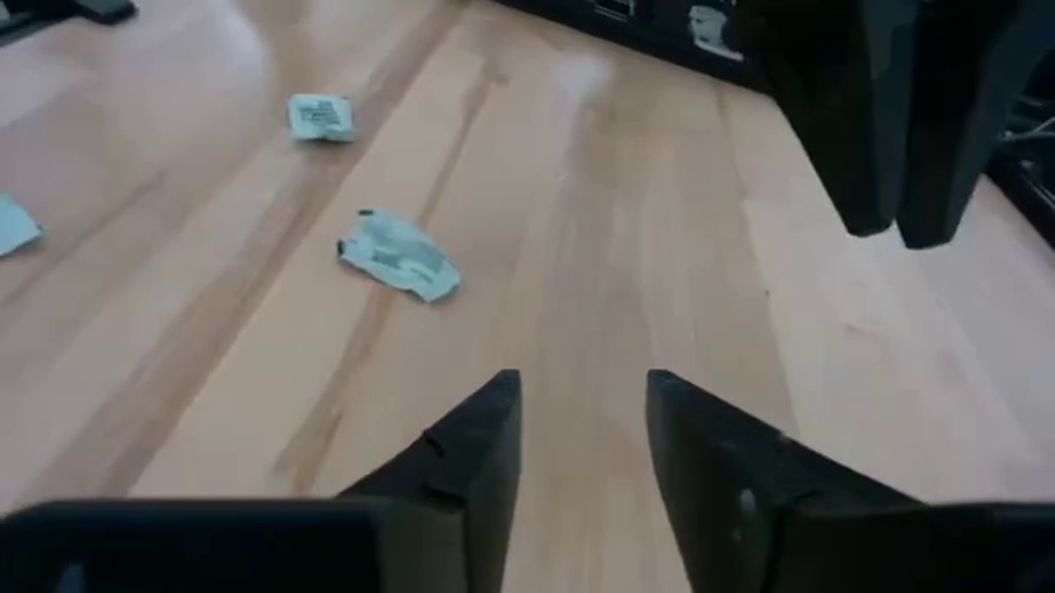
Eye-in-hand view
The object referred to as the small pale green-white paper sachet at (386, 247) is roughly 53 millimeters long.
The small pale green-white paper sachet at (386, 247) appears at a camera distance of 234 millimeters.
